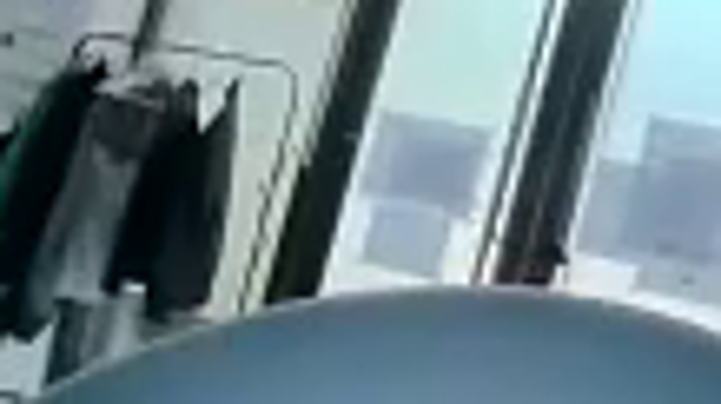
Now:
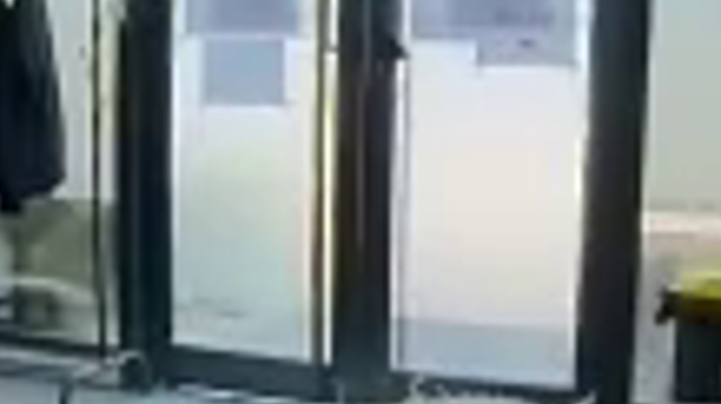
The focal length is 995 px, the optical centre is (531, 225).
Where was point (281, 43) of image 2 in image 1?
[449, 223]
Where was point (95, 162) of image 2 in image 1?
[244, 292]
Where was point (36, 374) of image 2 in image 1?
out of view
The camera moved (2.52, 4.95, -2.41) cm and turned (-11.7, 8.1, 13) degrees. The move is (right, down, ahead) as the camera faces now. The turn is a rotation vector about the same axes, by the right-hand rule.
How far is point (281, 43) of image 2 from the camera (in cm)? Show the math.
In image 1: (449, 223)
Lens distortion: small
Without the rotation = (449, 223) rotated by (11.7, -8.1, -13) degrees = (280, 52)
Parallax in y = 52 - 43 = 9 px, too small to triangulate
Depth: about 303.1 cm
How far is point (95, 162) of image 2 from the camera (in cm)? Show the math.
In image 1: (244, 292)
Lens distortion: too large to triangulate
Depth: about 316.8 cm
